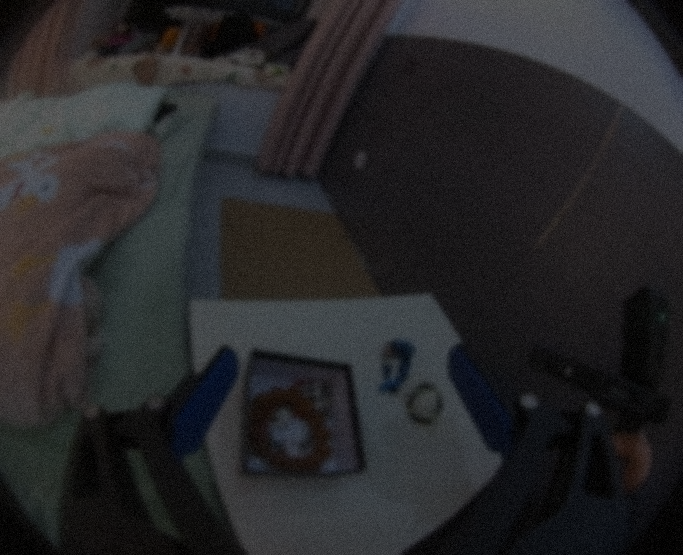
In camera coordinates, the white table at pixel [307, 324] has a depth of 0.354 m.
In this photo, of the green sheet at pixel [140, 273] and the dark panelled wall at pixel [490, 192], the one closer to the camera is the green sheet.
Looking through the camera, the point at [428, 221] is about 0.986 m away.
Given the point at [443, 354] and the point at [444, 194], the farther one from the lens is the point at [444, 194].
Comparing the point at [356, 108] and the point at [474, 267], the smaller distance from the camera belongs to the point at [474, 267].
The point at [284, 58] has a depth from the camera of 1.252 m.
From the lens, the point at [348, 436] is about 0.222 m away.
